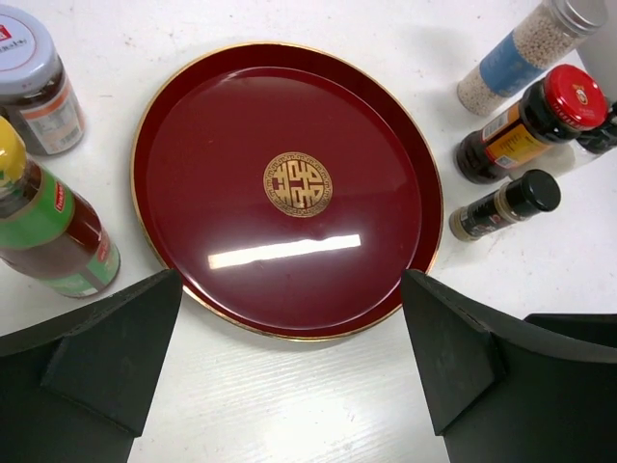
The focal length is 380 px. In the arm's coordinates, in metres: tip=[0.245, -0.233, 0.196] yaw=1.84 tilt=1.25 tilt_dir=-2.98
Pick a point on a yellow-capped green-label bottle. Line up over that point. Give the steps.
Yellow-capped green-label bottle: pixel (48, 231)
Where the gripper would land: (226, 330)
Error right in the picture ≈ -0.103 m
Error up in the picture ≈ 0.026 m
Picture right, in the arm's axes = (cos(yaw), sin(yaw)) = (cos(1.84), sin(1.84)) = (-0.266, 0.964)
Picture up, in the arm's axes = (-sin(yaw), cos(yaw)) = (-0.964, -0.266)
Move = error right * picture right + error up * picture up = -0.103 * (-0.266, 0.964) + 0.026 * (-0.964, -0.266) = (0.002, -0.106) m
Target = tip + move = (0.245, -0.233) + (0.002, -0.106) = (0.247, -0.339) m
Length of the move = sqrt(0.002^2 + (-0.106)^2) = 0.106 m
Lined up before the move (within 0.02 m)? 0.106 >= 0.02, so no
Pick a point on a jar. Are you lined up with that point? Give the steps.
Jar: pixel (34, 82)
Where the gripper would land: (226, 330)
Error right in the picture ≈ -0.145 m
Error up in the picture ≈ 0.141 m
Picture right, in the arm's axes = (cos(yaw), sin(yaw)) = (cos(1.84), sin(1.84)) = (-0.266, 0.964)
Picture up, in the arm's axes = (-sin(yaw), cos(yaw)) = (-0.964, -0.266)
Move = error right * picture right + error up * picture up = -0.145 * (-0.266, 0.964) + 0.141 * (-0.964, -0.266) = (-0.097, -0.177) m
Target = tip + move = (0.245, -0.233) + (-0.097, -0.177) = (0.148, -0.410) m
Length of the move = sqrt((-0.097)^2 + (-0.177)^2) = 0.202 m
Lined up (within 0.02 m)? 0.202 >= 0.02, so no
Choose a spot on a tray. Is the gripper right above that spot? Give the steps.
Tray: pixel (212, 125)
Where the gripper would land: (226, 330)
Error right in the picture ≈ -0.027 m
Error up in the picture ≈ 0.191 m
Picture right, in the arm's axes = (cos(yaw), sin(yaw)) = (cos(1.84), sin(1.84)) = (-0.266, 0.964)
Picture up, in the arm's axes = (-sin(yaw), cos(yaw)) = (-0.964, -0.266)
Move = error right * picture right + error up * picture up = -0.027 * (-0.266, 0.964) + 0.191 * (-0.964, -0.266) = (-0.177, -0.077) m
Target = tip + move = (0.245, -0.233) + (-0.177, -0.077) = (0.068, -0.310) m
Length of the move = sqrt((-0.177)^2 + (-0.077)^2) = 0.193 m
Lined up (within 0.02 m)? 0.193 >= 0.02, so no
